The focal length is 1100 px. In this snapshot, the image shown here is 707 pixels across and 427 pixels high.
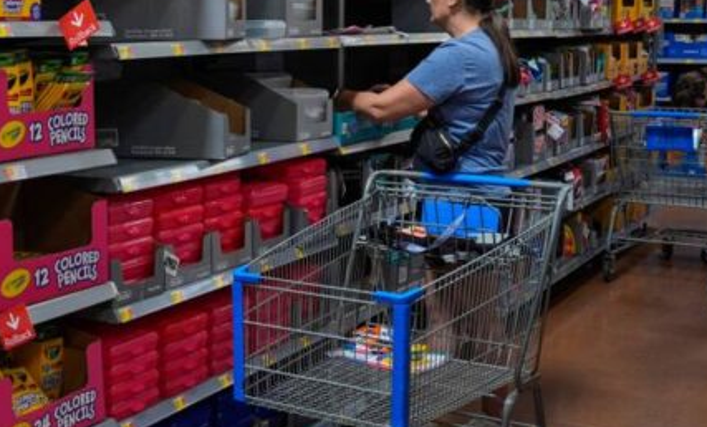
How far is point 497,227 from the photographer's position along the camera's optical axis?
391 centimetres

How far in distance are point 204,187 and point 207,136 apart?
0.17 meters

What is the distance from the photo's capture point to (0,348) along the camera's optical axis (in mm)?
3018

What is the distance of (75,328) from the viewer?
3266 millimetres

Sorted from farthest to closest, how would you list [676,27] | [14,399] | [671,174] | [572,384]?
[676,27]
[671,174]
[572,384]
[14,399]

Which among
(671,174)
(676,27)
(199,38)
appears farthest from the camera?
(676,27)

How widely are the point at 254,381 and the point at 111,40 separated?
117cm

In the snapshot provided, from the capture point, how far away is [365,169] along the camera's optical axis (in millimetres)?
4637

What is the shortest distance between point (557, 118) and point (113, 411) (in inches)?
171

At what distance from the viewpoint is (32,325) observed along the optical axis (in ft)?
9.46

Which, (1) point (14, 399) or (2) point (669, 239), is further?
(2) point (669, 239)

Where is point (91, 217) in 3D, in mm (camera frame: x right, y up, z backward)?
(-758, -12, -3133)

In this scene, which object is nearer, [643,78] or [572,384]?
[572,384]

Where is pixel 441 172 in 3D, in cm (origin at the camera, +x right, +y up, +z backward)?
(32, 15, -412)

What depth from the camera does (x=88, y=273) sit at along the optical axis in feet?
10.2

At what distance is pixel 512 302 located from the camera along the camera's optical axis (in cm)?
365

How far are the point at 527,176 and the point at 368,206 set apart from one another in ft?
8.49

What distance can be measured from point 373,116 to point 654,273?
4309mm

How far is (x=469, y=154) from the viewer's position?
164 inches

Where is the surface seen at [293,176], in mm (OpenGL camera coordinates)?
(-222, 138, -4061)

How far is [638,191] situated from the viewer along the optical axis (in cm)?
787

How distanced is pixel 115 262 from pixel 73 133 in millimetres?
425
